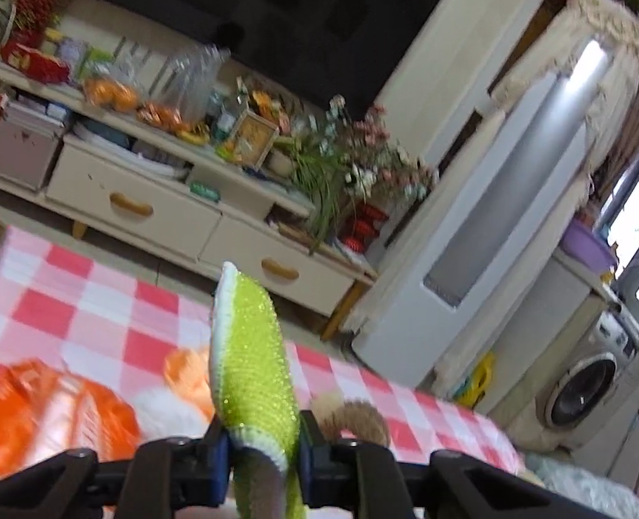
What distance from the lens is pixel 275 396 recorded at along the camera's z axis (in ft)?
0.397

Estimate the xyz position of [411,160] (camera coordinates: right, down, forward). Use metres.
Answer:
(0.348, -0.377, 1.672)

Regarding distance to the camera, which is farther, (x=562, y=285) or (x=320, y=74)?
(x=562, y=285)

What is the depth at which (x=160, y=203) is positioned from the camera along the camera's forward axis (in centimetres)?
129.9

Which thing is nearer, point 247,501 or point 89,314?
point 247,501

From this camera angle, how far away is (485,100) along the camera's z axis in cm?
172.1

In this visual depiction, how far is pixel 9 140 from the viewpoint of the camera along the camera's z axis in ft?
3.529

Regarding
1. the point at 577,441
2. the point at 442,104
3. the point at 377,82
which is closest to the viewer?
the point at 377,82

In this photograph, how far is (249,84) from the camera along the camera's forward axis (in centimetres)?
150.4

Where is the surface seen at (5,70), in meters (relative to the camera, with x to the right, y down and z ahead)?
(-0.873, -0.584, 1.004)

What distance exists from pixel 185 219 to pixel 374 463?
1.330m

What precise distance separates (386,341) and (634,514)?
1065mm

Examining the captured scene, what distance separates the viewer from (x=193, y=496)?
8.8 cm

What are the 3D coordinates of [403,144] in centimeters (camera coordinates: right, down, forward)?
(33.8, -46.1, 176.0)

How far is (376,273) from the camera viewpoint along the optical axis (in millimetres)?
1644

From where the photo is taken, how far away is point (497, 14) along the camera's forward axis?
5.293ft

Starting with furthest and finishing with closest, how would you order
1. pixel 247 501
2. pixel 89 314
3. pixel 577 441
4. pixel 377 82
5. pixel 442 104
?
pixel 577 441 → pixel 442 104 → pixel 377 82 → pixel 89 314 → pixel 247 501

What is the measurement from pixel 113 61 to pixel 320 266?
0.992 meters

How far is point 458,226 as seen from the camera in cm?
155.2

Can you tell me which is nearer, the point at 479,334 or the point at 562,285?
the point at 479,334

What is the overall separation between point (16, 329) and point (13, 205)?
116.9 centimetres

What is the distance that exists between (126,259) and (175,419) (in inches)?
47.46

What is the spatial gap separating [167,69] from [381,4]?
0.786m
